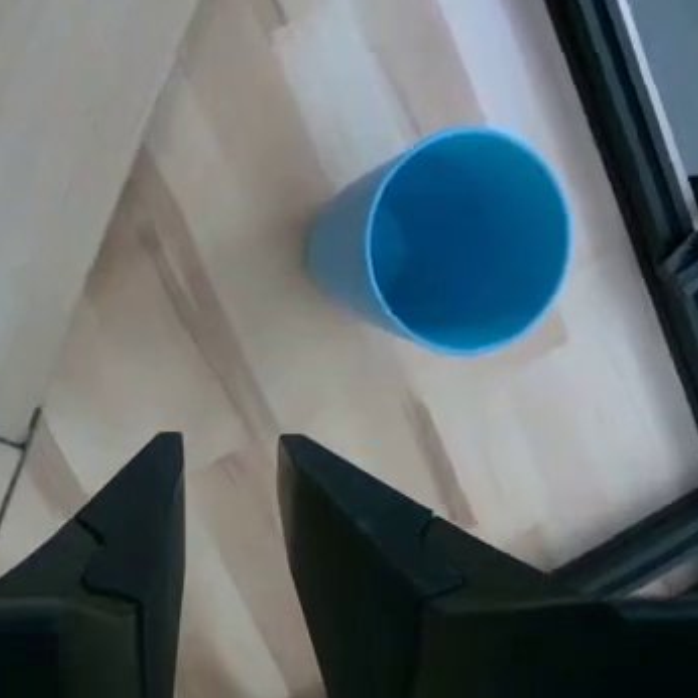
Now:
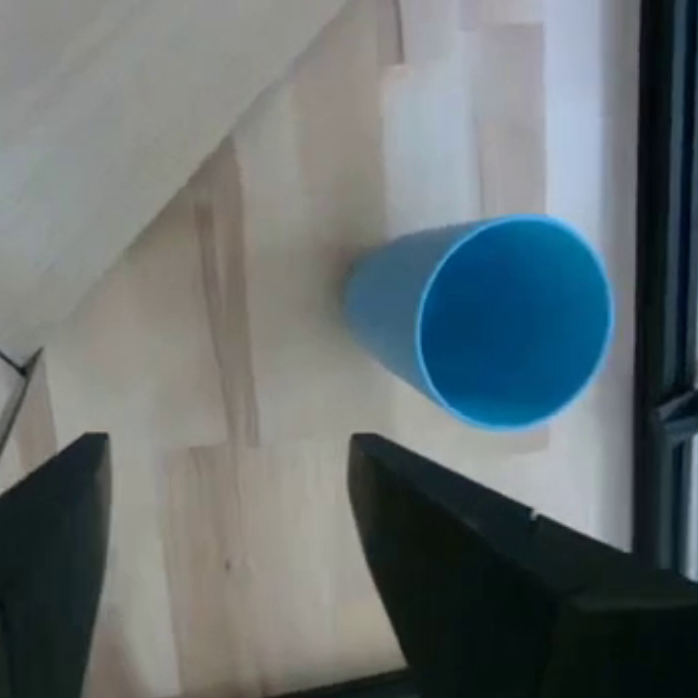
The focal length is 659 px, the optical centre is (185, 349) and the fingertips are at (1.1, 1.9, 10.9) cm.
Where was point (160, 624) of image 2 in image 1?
[243, 625]
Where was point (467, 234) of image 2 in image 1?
[388, 171]
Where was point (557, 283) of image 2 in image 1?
[501, 186]
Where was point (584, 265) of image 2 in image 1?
[519, 162]
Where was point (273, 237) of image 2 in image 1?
[220, 231]
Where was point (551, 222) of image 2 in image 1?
[469, 130]
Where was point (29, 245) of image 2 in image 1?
out of view
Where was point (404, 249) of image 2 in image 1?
[347, 198]
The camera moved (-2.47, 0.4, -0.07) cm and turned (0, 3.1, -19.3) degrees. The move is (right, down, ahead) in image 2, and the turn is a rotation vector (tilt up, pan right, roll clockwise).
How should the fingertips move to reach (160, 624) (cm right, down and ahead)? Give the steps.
Same point in image 1: (243, 625)
Lens distortion: small
Corrected for the turn = (243, 625) rotated by (0, -3.1, 19.3) degrees = (113, 623)
Disparity in x = 113 − 160 = -47 px
Pixels from centre = 113 − 185 = -72 px
Depth = (focal length × move right − pixels from centre × move ahead) / disparity = (659 × (-2.47) − (-72) × (-0.07)) / (-47) = (-1627.73 − 5.04) / (-47) = -1632.77 / (-47) = 34.7 cm
Right of the camera = (x − centre x) × depth / focal length = (160 − 185) × 34.7 / 659 = -1.3 cm
Down from the camera = (y − centre y) × depth / focal length = (624 − 349) × 34.7 / 659 = 14.5 cm
From the fingertips = (right, down, depth) − fingertips = (-1.3, 14.5, 34.7) − (1.1, 1.9, 10.9) = (-2.4, 12.6, 23.8) cm
Between the fingers? no
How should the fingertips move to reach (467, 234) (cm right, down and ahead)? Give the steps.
Same point in image 1: (388, 171)
Lens distortion: small
Corrected for the turn = (388, 171) rotated by (0, -3.1, 19.3) degrees = (396, 244)
Disparity in x = 396 − 467 = -71 px
Pixels from centre = 396 − 185 = 211 px
Depth = (focal length × move right − pixels from centre × move ahead) / disparity = (659 × (-2.47) − 211 × (-0.07)) / (-71) = (-1627.73 − (-14.77)) / (-71) = -1612.96 / (-71) = 22.7 cm
Right of the camera = (x − centre x) × depth / focal length = (467 − 185) × 22.7 / 659 = 9.7 cm
Down from the camera = (y − centre y) × depth / focal length = (234 − 349) × 22.7 / 659 = -4.0 cm
From the fingertips = (right, down, depth) − fingertips = (9.7, -4.0, 22.7) − (1.1, 1.9, 10.9) = (8.6, -5.9, 11.8) cm
Between the fingers? no
